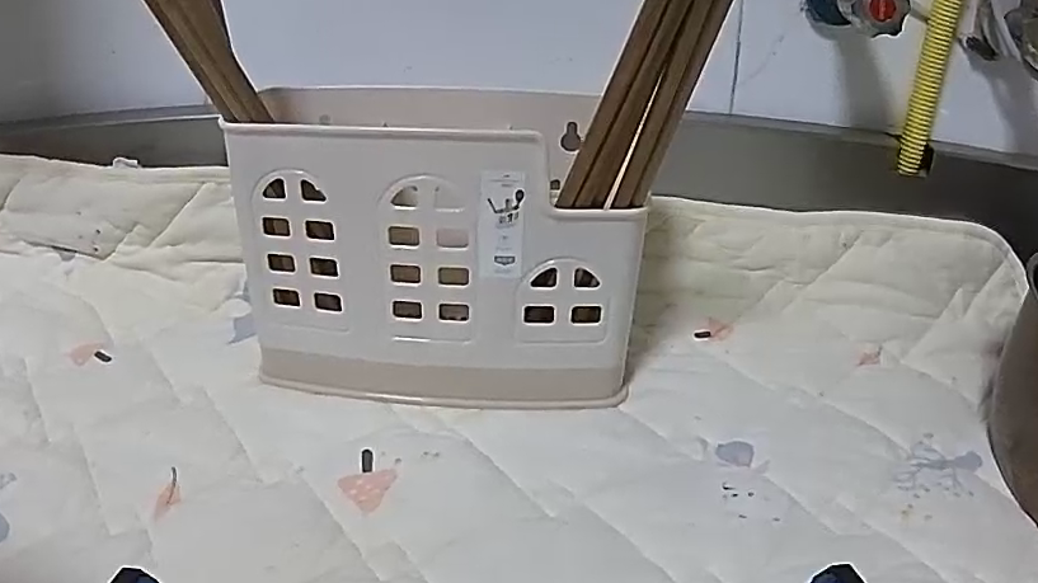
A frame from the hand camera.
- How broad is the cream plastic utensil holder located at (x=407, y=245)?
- 18.7 cm.
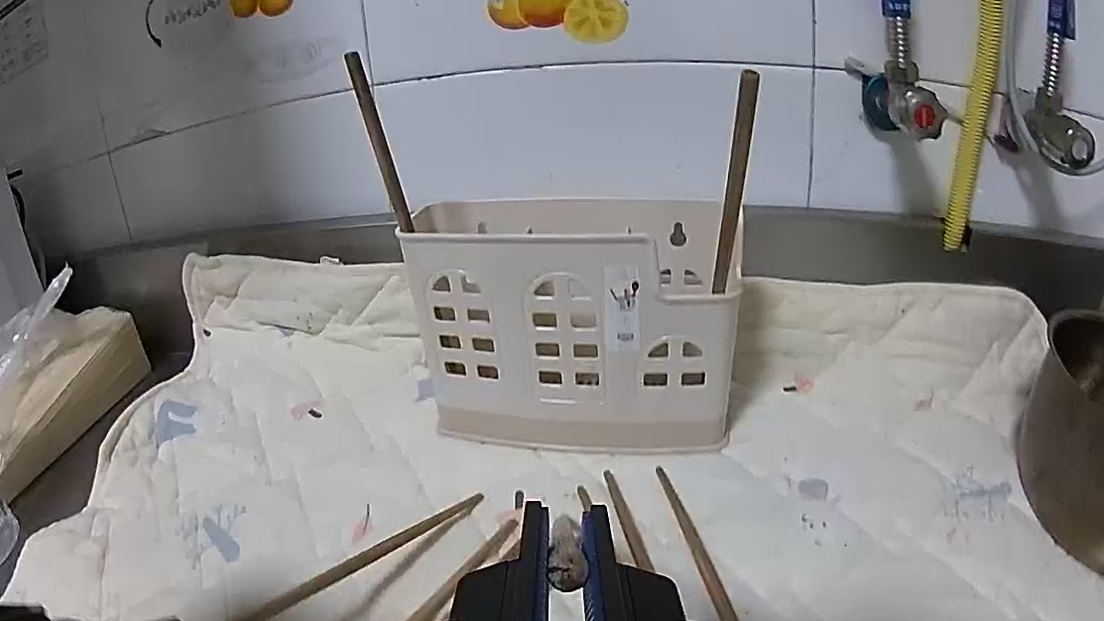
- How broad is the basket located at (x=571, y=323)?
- 18.5 cm.
